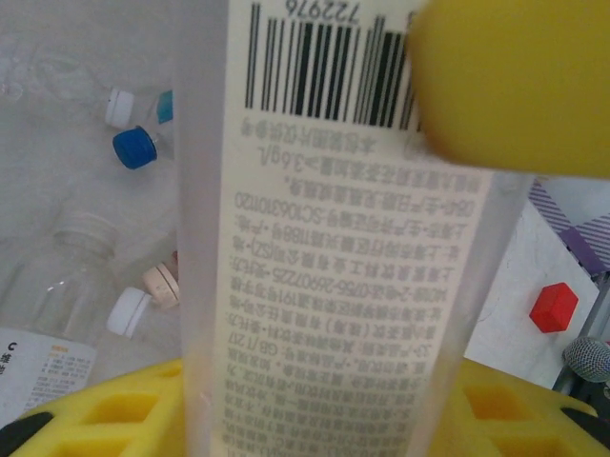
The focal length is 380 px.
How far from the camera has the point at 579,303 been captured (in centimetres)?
51.9

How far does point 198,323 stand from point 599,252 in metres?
0.738

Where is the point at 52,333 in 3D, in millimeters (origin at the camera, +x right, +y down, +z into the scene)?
(-174, 74, 262)

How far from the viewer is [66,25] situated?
0.355 m

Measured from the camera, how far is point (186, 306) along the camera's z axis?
2.40 inches

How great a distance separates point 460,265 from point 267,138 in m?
0.030

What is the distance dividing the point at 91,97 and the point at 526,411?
1.277 ft

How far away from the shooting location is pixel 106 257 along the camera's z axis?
294 mm

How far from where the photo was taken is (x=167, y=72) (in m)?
0.382

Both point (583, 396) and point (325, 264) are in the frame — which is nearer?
point (325, 264)

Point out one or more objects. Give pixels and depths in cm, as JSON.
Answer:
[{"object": "white printed label", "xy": [354, 238], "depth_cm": 4.9}]

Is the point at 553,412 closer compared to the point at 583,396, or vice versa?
the point at 553,412

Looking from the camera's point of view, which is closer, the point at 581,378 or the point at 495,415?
the point at 495,415

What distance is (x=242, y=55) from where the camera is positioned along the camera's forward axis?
0.149 feet

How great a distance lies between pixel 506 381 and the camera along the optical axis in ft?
0.229

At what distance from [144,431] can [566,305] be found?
53.5cm

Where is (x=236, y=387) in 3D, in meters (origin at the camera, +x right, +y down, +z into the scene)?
(-0.010, 0.025, 0.058)

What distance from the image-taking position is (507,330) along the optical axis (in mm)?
441
